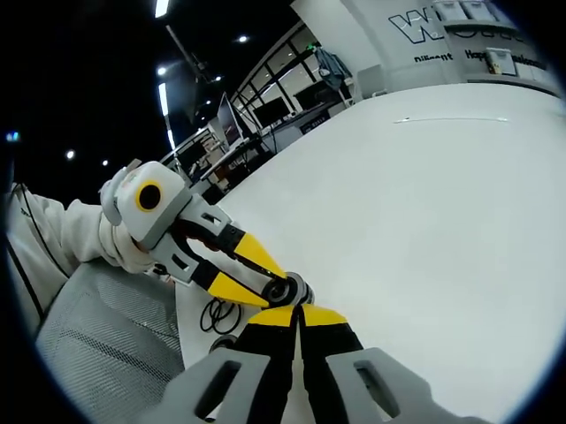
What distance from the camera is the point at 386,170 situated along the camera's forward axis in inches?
8.79

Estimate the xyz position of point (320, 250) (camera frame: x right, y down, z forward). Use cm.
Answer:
(2.8, 3.2, 18.0)

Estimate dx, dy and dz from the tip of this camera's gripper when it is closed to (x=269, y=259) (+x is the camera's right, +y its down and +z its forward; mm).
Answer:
(-21, -29, 19)

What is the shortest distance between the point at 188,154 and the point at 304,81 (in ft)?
9.128

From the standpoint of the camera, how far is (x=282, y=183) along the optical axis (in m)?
0.394

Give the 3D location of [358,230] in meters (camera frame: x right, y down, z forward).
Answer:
(0.064, 0.013, 0.171)

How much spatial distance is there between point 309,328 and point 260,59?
4760 mm

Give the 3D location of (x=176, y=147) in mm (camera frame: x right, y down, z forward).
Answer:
(-3390, -2045, 4508)

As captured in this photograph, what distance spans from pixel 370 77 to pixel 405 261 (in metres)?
2.431

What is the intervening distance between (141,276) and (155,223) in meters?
0.222

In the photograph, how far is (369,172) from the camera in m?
0.242

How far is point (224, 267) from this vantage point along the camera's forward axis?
253 millimetres

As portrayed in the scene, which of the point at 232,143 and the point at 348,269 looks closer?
the point at 348,269

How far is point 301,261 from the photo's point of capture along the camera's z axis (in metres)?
0.181

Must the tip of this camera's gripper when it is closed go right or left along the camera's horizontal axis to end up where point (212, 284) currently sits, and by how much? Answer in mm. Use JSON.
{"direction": "left", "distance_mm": 65}

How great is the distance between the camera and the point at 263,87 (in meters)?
3.814

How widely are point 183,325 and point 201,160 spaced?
13.150ft

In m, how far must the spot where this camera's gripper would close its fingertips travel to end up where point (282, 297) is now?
0.012

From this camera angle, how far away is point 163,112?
8.293 feet

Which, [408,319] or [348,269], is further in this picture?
[348,269]

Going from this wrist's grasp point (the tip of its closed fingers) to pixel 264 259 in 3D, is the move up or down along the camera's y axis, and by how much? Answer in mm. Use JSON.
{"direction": "up", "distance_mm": 29}

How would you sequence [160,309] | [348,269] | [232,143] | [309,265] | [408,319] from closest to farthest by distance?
[408,319]
[348,269]
[309,265]
[160,309]
[232,143]

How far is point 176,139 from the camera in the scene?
4.322 metres

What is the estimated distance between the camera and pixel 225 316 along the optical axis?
171 mm

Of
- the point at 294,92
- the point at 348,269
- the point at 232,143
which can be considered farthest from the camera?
the point at 294,92

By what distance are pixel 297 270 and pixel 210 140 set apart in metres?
5.421

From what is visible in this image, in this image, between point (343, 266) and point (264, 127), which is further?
point (264, 127)
